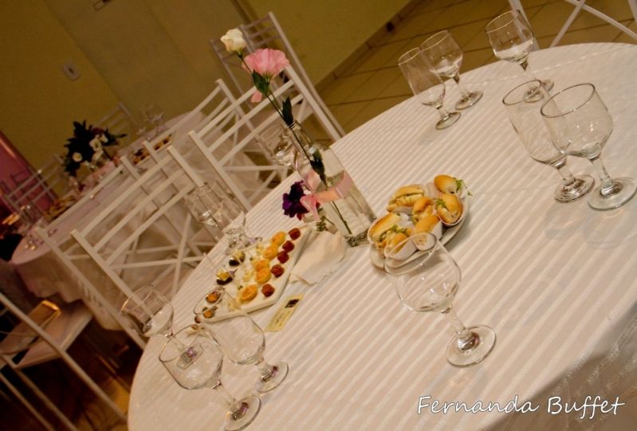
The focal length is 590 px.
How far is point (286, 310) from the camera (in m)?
1.34
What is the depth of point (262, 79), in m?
1.23
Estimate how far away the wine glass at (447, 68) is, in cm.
155.5
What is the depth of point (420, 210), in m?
1.21
